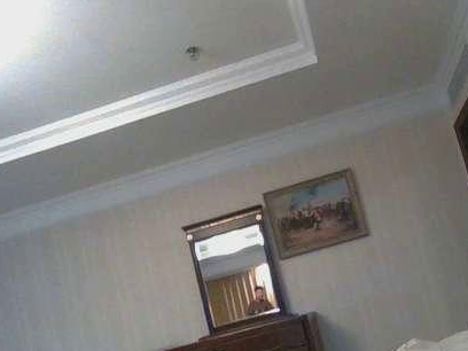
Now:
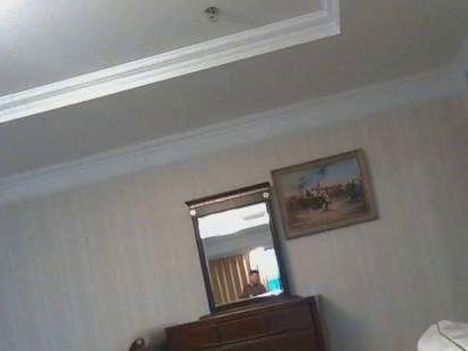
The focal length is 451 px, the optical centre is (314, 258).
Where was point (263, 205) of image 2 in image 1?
[256, 227]
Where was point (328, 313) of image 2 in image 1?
[323, 330]
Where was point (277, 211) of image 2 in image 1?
[270, 232]
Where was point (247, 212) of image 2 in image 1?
[241, 235]
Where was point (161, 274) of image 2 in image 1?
[161, 298]
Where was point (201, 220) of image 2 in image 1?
[197, 245]
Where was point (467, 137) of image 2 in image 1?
[452, 151]
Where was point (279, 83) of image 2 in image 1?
[265, 110]
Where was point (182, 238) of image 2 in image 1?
[181, 262]
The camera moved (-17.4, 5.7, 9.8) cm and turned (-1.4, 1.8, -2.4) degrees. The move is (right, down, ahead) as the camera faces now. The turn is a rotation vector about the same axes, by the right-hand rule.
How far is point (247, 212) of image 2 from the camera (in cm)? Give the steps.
Same point in image 1: (241, 235)
Lens distortion: small
Corrected for the turn = (241, 235) rotated by (1.4, -1.8, 2.4) degrees = (228, 220)
Parallax in x = 228 - 247 = -19 px
Pixels from centre = 228 - 314 = -86 px
Depth = (focal length · move right - pixels from centre · move ahead) / parallax = (451 · (-17.4) - (-86) · 9.8) / (-19) = (-7847.4 - (-842.8)) / (-19) = -7004.6 / (-19) = 368.7 cm
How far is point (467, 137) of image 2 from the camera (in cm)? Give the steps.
Same point in image 1: (452, 151)
Lens distortion: small
Corrected for the turn = (452, 151) rotated by (1.4, -1.8, 2.4) degrees = (442, 146)
Parallax in x = 442 - 467 = -25 px
Pixels from centre = 442 - 314 = 128 px
Depth = (focal length · move right - pixels from centre · move ahead) / parallax = (451 · (-17.4) - 128 · 9.8) / (-25) = (-7847.4 - 1254.4) / (-25) = -9101.8 / (-25) = 364.1 cm
